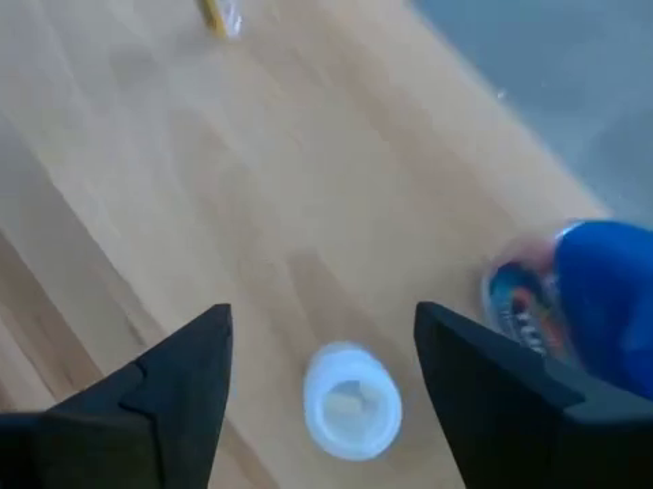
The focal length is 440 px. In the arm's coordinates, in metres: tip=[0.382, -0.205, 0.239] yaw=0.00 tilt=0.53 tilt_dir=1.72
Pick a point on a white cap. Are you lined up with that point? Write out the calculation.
White cap: at (342, 409)
Going straight down, the gripper lands at: (328, 319)
Gap right in the picture ≈ 0.006 m
Gap up in the picture ≈ -0.040 m
Picture right, in the arm's axes = (cos(yaw), sin(yaw)) = (cos(0.00), sin(0.00)) = (1.000, 0.000)
Picture up, in the arm's axes = (-sin(yaw), cos(yaw)) = (0.000, 1.000)
Move = gap right × picture right + gap up × picture up = 0.006 × (1.000, 0.000) + (-0.040) × (0.000, 1.000) = (0.006, -0.040) m
Target = tip + move = (0.382, -0.205) + (0.006, -0.040) = (0.388, -0.245) m
Distance to move = √(0.006² + (-0.040)²) = 0.040 m
Lined up (within 0.02 m)? 0.040 ≥ 0.02, so no
